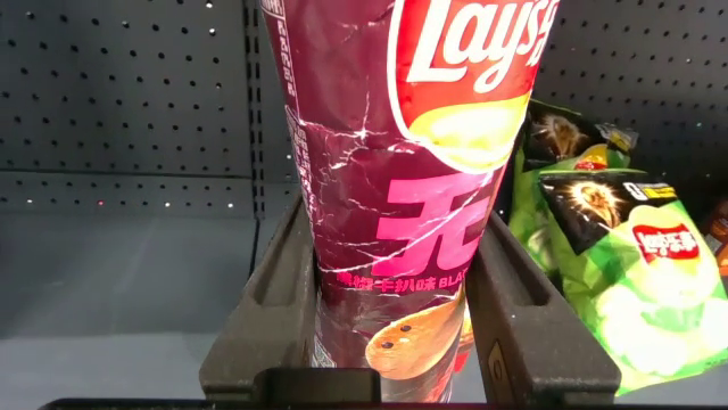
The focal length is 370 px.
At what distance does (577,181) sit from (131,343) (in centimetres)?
44.0

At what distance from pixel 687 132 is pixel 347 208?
1.924ft

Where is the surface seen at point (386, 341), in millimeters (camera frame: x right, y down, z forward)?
(7, 37, 100)

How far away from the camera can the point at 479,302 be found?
0.094m

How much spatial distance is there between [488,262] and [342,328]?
42 millimetres

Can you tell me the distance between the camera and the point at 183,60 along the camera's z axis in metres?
0.354

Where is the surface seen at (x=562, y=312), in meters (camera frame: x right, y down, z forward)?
(0.042, 0.022, 0.077)

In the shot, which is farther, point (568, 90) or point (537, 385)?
point (568, 90)

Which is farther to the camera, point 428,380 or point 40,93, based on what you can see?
point 40,93

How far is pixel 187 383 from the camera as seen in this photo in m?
0.305

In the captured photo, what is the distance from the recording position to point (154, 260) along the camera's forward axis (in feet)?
1.315

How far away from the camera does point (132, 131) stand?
39.0cm

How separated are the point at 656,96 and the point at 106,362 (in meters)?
0.629

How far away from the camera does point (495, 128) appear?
6.5 cm

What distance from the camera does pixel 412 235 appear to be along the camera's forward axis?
77 millimetres

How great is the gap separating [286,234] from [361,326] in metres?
0.031

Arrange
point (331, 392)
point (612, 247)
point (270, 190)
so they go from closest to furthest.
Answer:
point (331, 392) < point (612, 247) < point (270, 190)

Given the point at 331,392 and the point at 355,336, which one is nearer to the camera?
the point at 331,392

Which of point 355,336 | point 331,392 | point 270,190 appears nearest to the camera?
point 331,392

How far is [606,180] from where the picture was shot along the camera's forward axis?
376 mm

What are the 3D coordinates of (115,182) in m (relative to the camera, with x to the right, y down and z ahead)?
(-0.275, -0.023, 0.420)

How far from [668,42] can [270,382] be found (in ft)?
1.713

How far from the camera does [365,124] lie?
0.204ft
